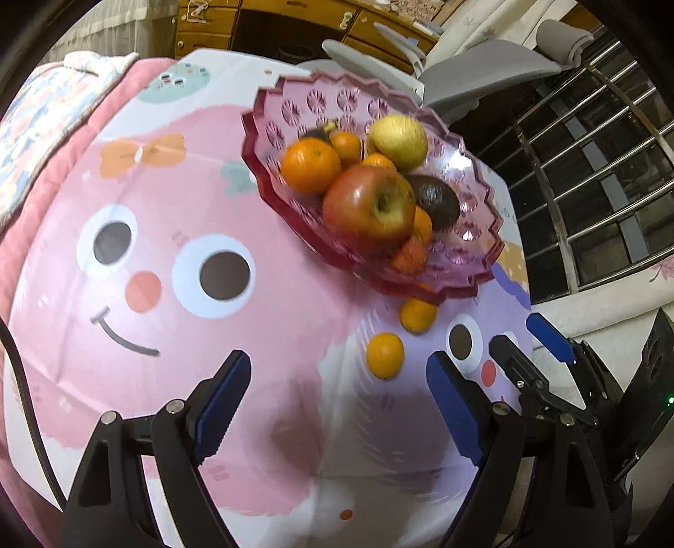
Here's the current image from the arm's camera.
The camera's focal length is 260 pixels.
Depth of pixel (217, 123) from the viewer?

0.225 meters

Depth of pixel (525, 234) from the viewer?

0.515 meters

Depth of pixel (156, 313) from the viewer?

0.161 meters

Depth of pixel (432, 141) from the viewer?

0.280 meters

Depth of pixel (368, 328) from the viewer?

0.223 meters

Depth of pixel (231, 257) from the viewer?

0.196 meters

